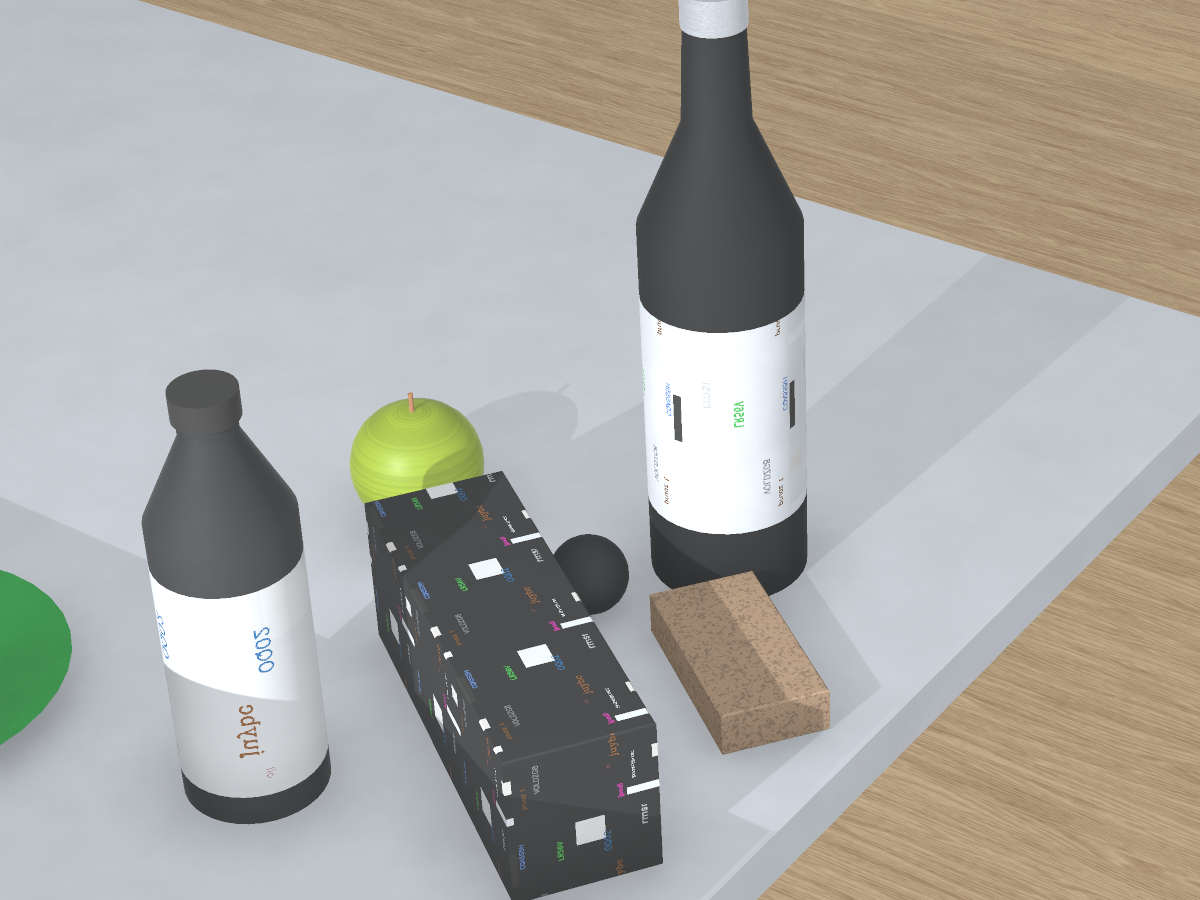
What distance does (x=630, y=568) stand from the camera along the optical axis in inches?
56.51

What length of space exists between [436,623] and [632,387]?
0.328 meters

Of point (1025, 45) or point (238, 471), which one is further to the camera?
point (1025, 45)

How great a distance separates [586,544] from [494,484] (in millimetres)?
56

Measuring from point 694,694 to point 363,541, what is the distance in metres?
0.215

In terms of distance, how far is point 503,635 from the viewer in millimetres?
1267

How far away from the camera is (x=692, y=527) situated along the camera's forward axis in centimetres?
138.9

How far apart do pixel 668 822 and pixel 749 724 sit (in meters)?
0.062

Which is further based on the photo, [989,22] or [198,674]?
[989,22]

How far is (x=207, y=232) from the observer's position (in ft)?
5.706

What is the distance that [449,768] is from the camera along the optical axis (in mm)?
1304

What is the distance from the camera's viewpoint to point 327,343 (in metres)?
1.627

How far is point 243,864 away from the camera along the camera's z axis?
1.267 m

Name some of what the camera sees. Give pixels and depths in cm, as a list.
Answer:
- ball [594,570]: 138.1 cm

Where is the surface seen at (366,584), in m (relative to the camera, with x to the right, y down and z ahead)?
(-0.113, 0.065, 1.435)

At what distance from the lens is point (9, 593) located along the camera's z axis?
1419 millimetres

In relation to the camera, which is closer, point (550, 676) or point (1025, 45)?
point (550, 676)

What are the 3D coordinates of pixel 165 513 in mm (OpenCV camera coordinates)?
(-179, 26, 1217)
